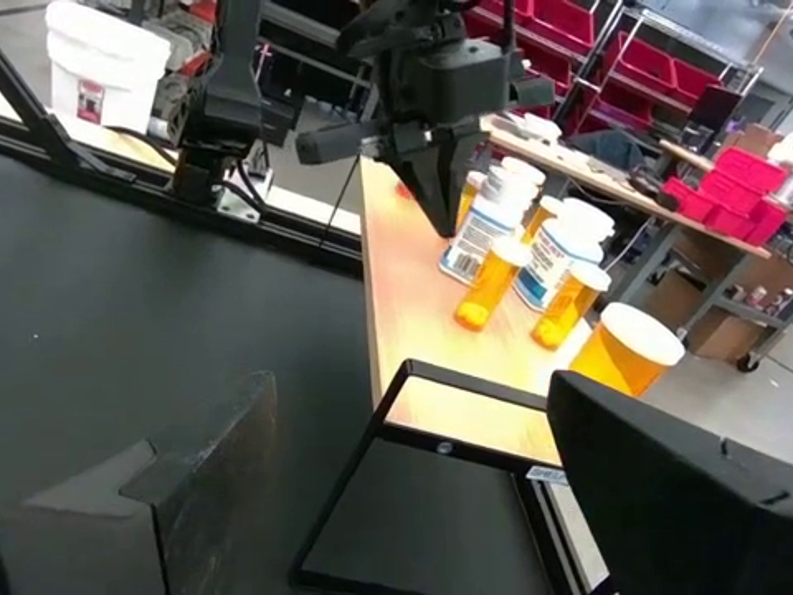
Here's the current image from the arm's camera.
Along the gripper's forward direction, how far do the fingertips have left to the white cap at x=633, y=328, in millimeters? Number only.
174
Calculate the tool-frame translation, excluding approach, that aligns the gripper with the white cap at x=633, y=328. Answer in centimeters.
right: 14.0 and down: 6.2
